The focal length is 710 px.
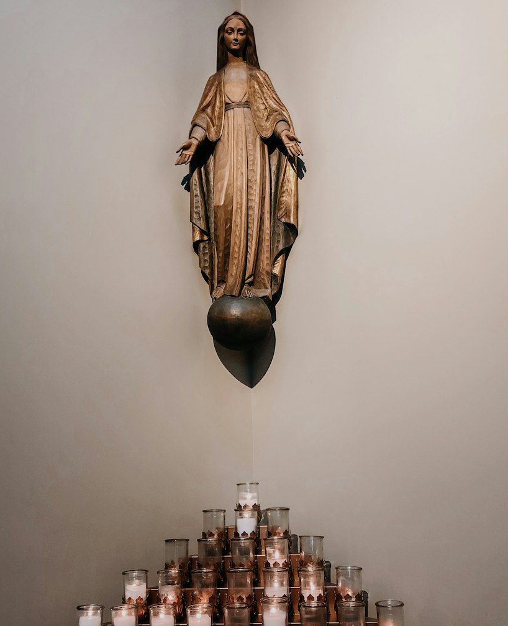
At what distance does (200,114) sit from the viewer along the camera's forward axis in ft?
11.5

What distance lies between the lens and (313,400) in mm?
3353

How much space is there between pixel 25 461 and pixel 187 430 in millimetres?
872

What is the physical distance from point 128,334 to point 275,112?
1302 mm

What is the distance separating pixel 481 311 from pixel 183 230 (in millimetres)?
1561

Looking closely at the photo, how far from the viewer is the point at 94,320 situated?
306 cm

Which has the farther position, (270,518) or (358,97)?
(358,97)

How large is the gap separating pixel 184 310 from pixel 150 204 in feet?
1.78

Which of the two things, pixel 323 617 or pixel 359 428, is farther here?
pixel 359 428

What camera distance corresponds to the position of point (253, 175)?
3457 millimetres

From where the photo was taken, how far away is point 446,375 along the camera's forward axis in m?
2.83

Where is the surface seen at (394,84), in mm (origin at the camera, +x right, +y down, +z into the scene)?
(637, -1036, 3211)

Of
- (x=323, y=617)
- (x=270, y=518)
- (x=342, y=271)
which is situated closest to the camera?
(x=323, y=617)

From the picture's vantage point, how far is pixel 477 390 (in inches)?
107

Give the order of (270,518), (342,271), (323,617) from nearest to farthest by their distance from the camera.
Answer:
(323,617) → (270,518) → (342,271)

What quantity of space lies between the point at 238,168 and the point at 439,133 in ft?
3.21

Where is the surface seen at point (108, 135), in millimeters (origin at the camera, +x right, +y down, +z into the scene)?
(-670, -818, 3278)

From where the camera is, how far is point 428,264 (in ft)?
9.72

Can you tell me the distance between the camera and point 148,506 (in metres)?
3.13

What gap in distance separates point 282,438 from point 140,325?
35.3 inches

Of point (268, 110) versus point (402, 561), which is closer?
point (402, 561)

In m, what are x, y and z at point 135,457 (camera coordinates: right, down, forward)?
(-0.53, 0.64, 3.13)

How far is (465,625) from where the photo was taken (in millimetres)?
2613
